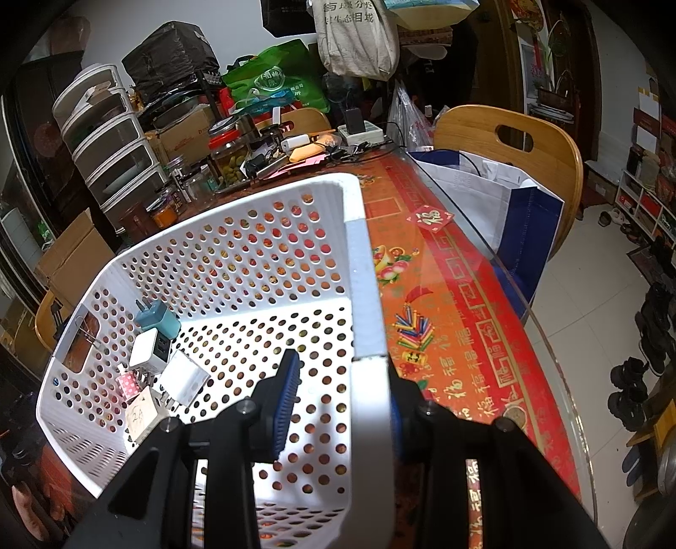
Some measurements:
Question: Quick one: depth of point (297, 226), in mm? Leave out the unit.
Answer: 201

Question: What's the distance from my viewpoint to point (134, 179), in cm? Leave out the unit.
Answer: 54

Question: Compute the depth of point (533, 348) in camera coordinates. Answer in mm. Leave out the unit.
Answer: 175

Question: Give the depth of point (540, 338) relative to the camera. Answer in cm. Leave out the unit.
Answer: 18

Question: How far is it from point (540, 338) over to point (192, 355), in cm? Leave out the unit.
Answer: 35

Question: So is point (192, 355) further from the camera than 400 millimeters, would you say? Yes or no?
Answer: No.

